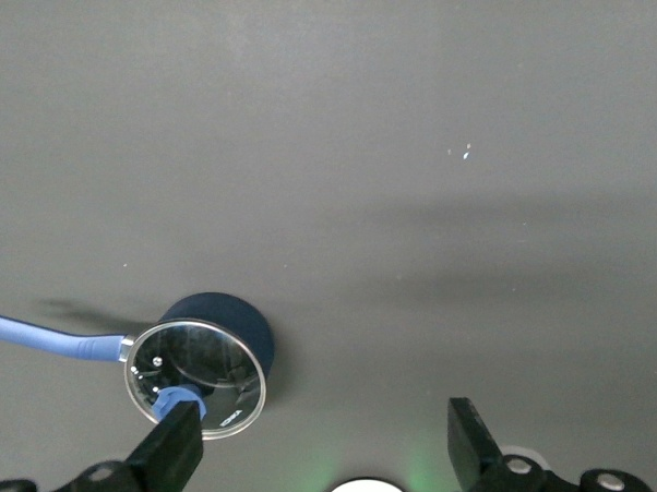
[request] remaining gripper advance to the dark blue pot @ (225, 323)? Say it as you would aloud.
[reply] three hundred forty-two millimetres
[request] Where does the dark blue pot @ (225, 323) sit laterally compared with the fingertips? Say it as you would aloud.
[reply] left: one hundred forty-four millimetres
